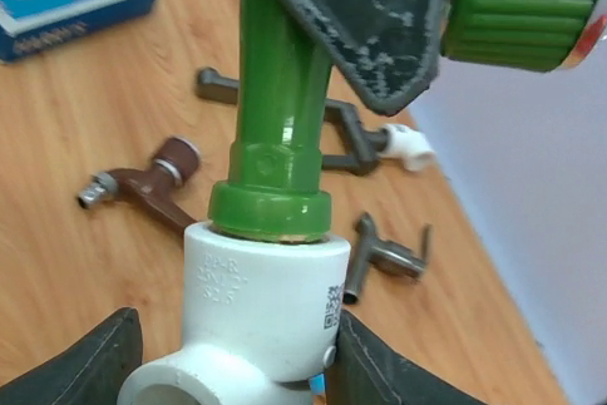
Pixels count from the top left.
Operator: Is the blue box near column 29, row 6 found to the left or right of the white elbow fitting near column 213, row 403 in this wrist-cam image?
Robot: left
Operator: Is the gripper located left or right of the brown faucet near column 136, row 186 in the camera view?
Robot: right
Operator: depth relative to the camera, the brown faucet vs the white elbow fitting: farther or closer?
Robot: farther
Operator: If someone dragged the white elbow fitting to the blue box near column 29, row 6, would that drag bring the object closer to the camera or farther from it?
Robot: farther
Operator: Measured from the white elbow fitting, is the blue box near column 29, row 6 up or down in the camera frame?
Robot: up
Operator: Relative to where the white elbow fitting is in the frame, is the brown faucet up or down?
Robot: up
